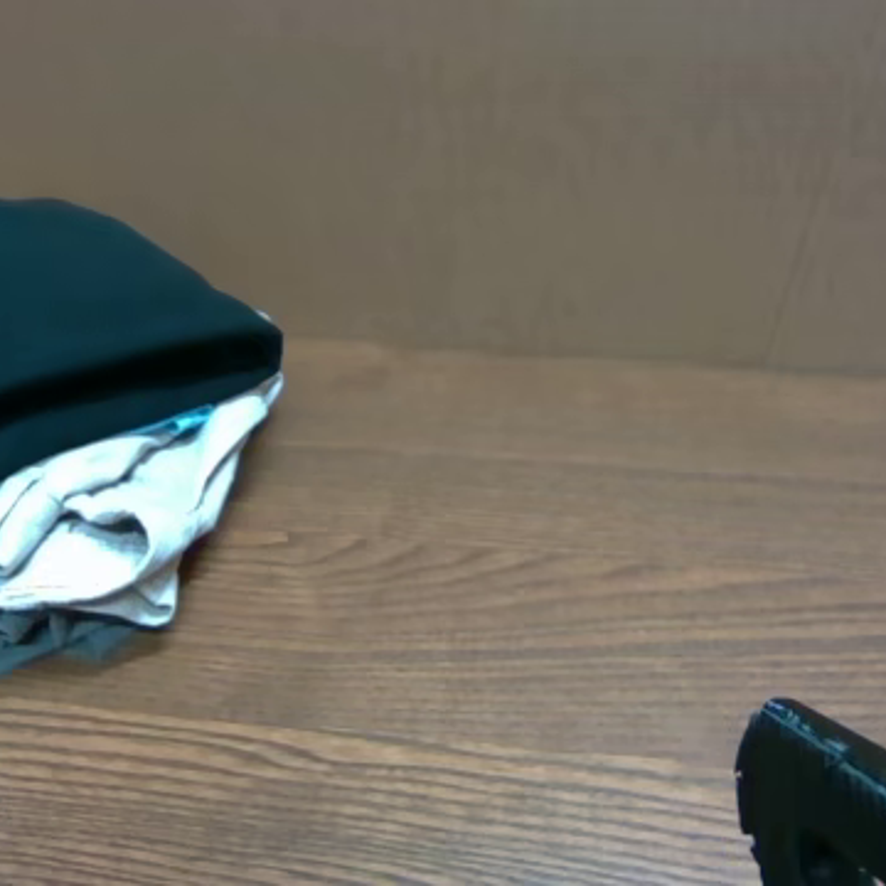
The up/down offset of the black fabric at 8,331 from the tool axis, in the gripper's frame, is 0.032 m down.
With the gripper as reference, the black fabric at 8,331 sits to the left.
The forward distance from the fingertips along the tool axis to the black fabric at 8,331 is 0.250 m.
